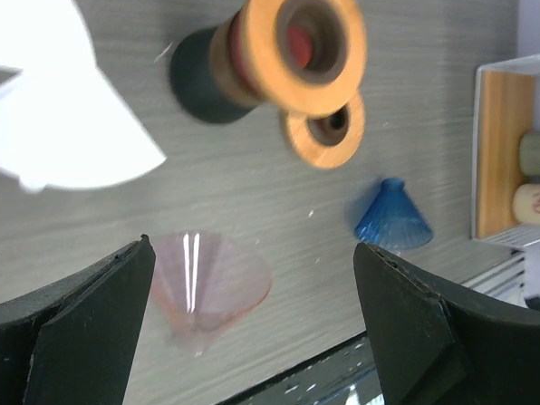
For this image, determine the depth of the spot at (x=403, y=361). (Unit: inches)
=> roughly 4.0 inches
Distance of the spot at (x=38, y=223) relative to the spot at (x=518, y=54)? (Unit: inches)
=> roughly 32.2 inches
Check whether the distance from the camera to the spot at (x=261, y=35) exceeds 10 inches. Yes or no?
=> no
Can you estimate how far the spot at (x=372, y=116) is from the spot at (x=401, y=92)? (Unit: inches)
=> roughly 2.7 inches
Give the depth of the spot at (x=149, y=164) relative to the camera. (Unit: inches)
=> roughly 12.9 inches
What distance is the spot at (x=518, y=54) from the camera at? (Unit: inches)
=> roughly 26.5 inches
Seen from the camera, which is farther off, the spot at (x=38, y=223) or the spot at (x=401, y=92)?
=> the spot at (x=401, y=92)
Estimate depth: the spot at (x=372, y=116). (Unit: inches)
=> roughly 18.9 inches
